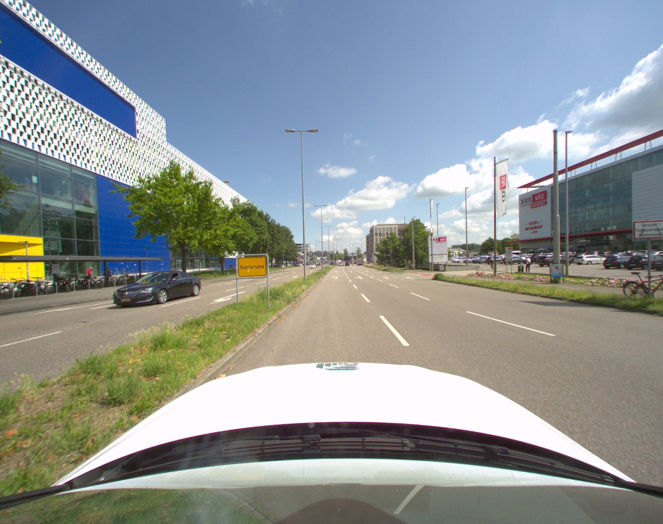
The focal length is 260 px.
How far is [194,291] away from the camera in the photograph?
14050mm

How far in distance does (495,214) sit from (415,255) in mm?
26528

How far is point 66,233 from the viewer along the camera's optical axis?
4398 centimetres

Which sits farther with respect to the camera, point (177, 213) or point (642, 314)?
point (177, 213)

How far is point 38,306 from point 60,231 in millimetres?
45068

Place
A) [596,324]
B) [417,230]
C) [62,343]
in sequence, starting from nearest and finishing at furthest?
[62,343] < [596,324] < [417,230]

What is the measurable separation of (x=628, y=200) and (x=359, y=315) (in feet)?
315

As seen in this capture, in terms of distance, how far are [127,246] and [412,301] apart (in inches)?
2003

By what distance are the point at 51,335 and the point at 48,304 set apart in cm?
1045

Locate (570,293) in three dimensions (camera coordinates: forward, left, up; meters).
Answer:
(11.06, -10.30, -1.34)

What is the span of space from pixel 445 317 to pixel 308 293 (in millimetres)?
7516

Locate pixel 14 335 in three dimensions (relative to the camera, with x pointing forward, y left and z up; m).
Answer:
(6.10, 7.40, -1.70)

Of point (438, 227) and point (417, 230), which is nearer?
point (417, 230)

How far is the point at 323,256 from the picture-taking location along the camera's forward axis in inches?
1894

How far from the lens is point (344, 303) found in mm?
9866

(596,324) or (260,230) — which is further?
(260,230)

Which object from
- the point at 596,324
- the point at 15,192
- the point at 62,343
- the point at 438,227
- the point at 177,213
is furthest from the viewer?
the point at 438,227

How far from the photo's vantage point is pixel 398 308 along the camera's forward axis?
8662mm

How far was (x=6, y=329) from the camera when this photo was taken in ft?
22.9

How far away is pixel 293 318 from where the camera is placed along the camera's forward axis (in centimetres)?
703

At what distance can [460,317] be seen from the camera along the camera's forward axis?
22.9 feet

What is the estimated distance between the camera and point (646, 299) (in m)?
8.36

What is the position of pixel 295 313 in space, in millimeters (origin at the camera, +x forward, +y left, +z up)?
(7846, 1090, -1541)
